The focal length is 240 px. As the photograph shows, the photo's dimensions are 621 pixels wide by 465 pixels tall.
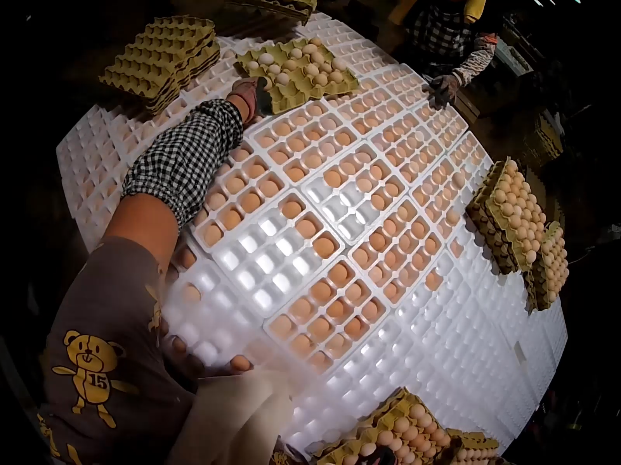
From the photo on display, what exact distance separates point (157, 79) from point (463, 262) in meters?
0.983

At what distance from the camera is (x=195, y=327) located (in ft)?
1.475

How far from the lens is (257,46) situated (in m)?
0.611

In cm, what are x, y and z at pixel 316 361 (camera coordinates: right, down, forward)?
(1.3, 29.6, 49.1)

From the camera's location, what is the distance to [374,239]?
1.832ft

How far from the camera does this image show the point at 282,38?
64.4cm

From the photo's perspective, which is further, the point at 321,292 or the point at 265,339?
the point at 321,292

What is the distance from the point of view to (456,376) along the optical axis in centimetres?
51.0

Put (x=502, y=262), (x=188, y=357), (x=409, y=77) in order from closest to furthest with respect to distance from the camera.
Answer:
(x=188, y=357) → (x=502, y=262) → (x=409, y=77)

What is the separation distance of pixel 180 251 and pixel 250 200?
7.95 inches

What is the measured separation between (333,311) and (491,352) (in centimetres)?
59.9

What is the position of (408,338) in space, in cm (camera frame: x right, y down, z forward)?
(23.8, 26.2, 50.7)

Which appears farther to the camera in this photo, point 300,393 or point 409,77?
point 409,77

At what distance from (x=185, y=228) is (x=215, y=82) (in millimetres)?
436

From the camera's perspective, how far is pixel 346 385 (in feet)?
1.519

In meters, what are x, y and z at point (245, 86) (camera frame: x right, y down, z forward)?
(-0.121, -0.265, 0.362)

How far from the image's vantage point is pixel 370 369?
48.5cm

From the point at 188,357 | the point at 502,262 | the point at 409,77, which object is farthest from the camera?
the point at 409,77

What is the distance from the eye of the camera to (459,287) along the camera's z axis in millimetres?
567

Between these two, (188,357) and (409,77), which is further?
(409,77)

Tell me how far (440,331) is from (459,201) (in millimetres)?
389

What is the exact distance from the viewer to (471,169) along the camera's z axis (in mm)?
670

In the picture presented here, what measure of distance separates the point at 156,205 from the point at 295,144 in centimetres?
45.4
